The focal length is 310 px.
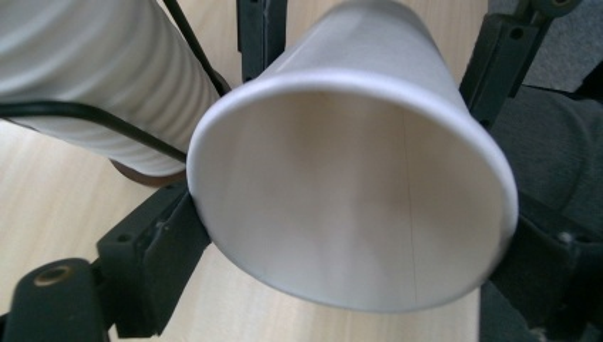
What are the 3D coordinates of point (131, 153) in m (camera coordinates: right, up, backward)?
(-0.099, 0.011, -0.179)

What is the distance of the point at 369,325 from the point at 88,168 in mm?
244

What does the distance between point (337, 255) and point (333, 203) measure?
0.96 inches

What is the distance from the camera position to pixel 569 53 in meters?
1.085

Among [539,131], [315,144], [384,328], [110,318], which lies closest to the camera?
[110,318]

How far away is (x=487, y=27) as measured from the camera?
0.272ft

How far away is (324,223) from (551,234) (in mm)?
71

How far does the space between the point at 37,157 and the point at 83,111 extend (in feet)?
0.598

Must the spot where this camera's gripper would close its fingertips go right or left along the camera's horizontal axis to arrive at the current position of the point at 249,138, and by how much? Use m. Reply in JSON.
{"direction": "left", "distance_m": 0.026}

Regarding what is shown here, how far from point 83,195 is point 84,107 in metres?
0.152

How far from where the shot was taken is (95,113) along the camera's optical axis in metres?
0.126

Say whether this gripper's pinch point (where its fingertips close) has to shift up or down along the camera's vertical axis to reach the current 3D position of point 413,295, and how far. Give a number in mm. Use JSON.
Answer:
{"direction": "down", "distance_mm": 28}

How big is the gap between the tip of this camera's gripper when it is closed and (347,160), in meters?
0.033

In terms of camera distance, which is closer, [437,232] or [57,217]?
[437,232]

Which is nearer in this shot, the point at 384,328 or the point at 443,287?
the point at 443,287

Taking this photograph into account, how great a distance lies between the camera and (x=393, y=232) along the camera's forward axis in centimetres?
10.5

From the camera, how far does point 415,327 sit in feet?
0.678

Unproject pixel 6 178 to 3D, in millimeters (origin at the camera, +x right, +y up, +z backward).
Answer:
(-237, -6, -246)

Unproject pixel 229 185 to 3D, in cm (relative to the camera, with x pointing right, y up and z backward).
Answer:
(-2.1, -0.4, -9.2)

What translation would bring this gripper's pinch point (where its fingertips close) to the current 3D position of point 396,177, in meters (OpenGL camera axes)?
(0.028, 0.005, -0.010)

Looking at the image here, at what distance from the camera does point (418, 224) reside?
99mm

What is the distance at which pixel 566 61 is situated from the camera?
3.529 ft

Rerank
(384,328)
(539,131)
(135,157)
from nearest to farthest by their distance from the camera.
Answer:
(135,157) < (384,328) < (539,131)

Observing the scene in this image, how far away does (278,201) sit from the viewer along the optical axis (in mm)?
111

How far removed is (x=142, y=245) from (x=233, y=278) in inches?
6.62

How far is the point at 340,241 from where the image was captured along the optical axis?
0.112 metres

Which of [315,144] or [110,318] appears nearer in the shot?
[110,318]
